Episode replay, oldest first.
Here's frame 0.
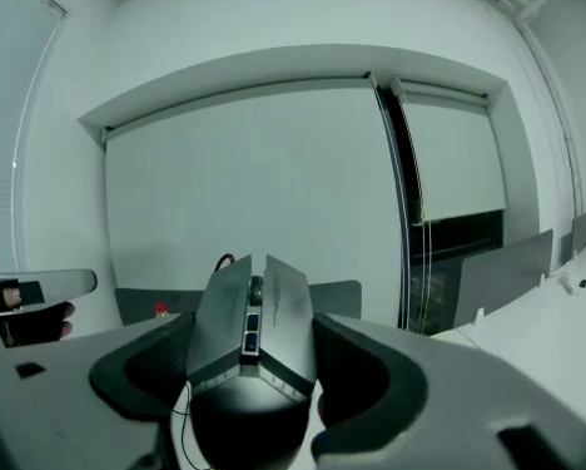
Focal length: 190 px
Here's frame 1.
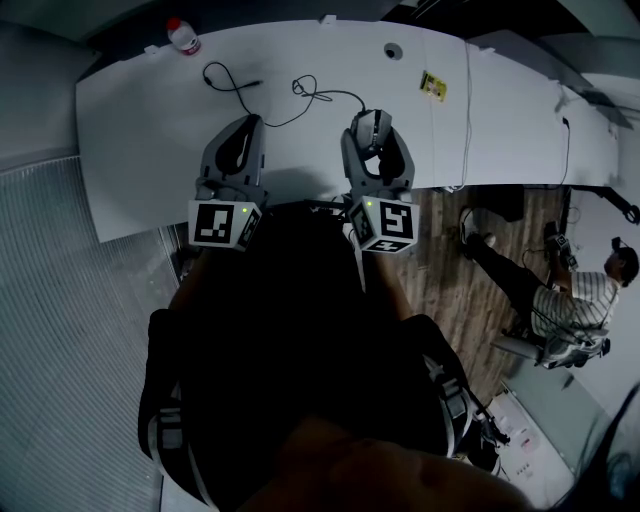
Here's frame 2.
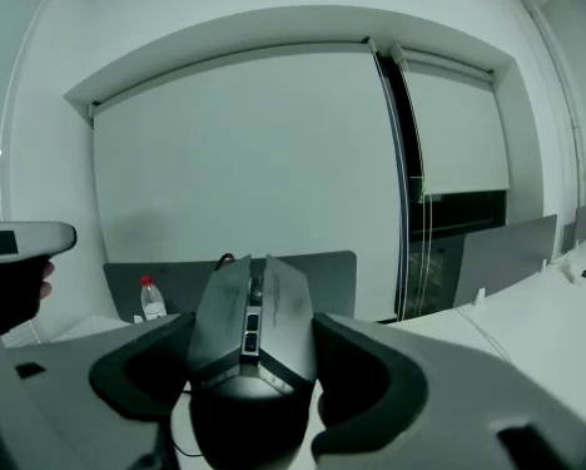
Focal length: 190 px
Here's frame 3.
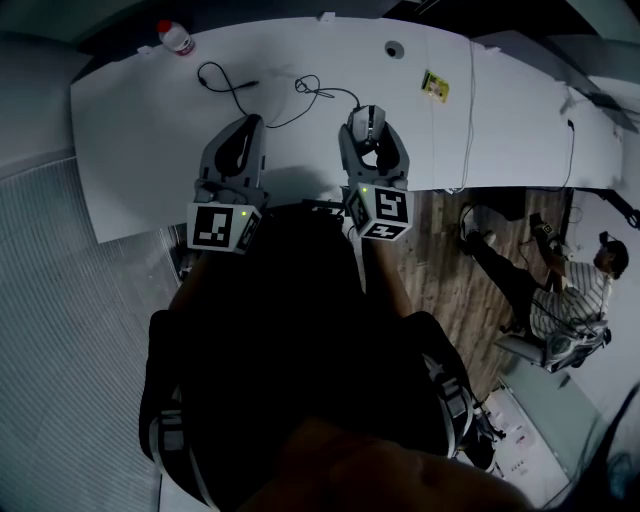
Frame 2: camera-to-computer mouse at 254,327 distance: 9.7 centimeters
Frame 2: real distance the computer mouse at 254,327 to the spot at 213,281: 3.9 centimeters
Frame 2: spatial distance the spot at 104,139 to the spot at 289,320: 101.6 centimeters
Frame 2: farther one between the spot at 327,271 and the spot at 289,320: The spot at 327,271
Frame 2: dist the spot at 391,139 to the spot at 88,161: 127.3 centimeters
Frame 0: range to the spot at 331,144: 65.2 centimeters
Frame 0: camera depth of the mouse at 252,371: 8.2 centimeters
